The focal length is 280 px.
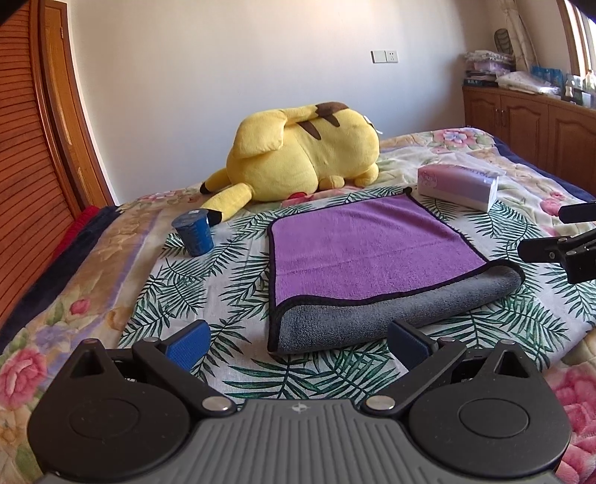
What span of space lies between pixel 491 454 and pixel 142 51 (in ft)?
6.283

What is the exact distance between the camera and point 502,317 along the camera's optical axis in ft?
0.767

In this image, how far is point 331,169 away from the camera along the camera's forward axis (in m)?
0.642

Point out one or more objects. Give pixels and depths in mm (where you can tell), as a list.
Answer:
- wooden wardrobe (29, 149)
- yellow plush toy (298, 149): 613 mm
- blue cup (193, 232): 437 mm
- tissue pack (458, 184): 439 mm

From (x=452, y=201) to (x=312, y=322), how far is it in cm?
38.8

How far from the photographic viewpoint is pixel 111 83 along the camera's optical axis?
45.28 inches

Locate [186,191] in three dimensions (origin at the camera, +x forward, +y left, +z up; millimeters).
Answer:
(852, 380, 221)

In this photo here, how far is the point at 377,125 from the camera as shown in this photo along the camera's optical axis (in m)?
1.553

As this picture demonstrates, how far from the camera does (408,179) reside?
64.1cm

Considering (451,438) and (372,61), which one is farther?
(372,61)

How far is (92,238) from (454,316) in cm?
79.6

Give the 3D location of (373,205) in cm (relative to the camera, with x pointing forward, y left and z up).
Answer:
(49.2, -13.2, 9.7)

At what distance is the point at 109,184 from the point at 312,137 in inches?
62.87

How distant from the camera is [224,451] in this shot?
4.4 centimetres

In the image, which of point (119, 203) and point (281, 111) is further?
point (119, 203)

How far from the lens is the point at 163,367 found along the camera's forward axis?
0.075 metres

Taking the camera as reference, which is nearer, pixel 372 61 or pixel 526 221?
pixel 526 221

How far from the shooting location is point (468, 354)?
8.4 centimetres
